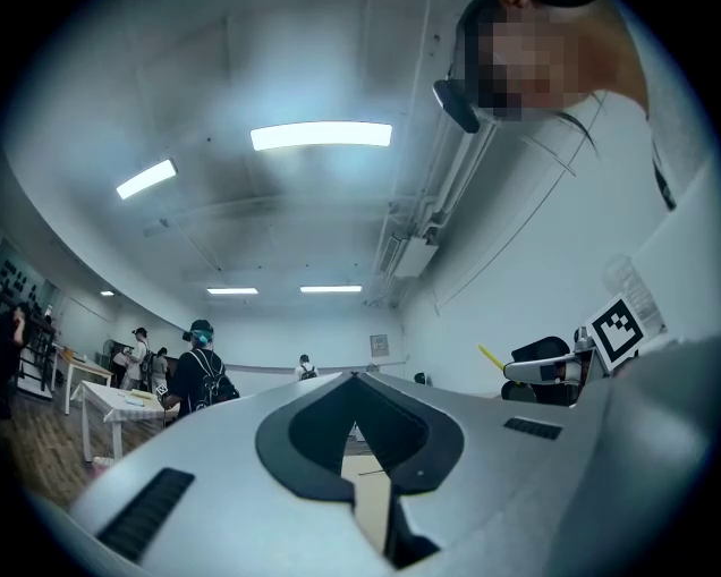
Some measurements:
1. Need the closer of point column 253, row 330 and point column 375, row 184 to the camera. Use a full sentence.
Of point column 253, row 330 and point column 375, row 184, the lower depth value goes to point column 375, row 184.
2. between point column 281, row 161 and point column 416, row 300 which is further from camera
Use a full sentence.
In terms of distance to the camera, between point column 281, row 161 and point column 416, row 300 the larger belongs to point column 416, row 300.
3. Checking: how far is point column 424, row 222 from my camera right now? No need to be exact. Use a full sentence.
The range from the camera to point column 424, row 222 is 2.2 metres.
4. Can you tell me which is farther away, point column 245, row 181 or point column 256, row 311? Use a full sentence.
When point column 245, row 181 and point column 256, row 311 are compared by camera distance, the farther is point column 256, row 311.
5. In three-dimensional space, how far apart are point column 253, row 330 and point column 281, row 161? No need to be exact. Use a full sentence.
Measured point to point, point column 253, row 330 and point column 281, row 161 are 4.3 metres apart.
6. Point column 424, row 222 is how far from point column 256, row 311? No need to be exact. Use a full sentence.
The distance of point column 256, row 311 from point column 424, row 222 is about 4.8 metres.
